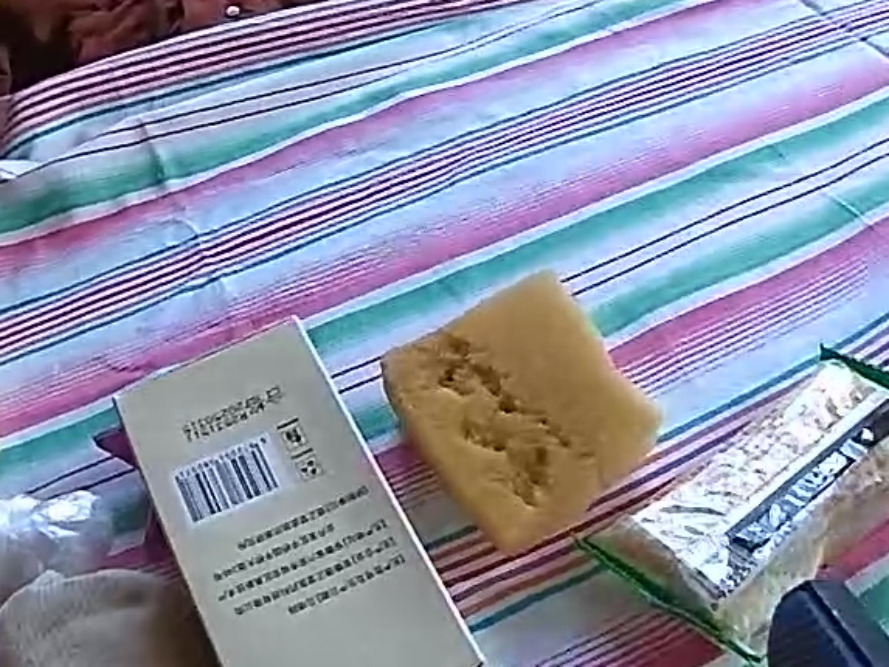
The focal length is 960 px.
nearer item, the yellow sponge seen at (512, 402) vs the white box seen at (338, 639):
the white box
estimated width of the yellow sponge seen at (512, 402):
59 millimetres
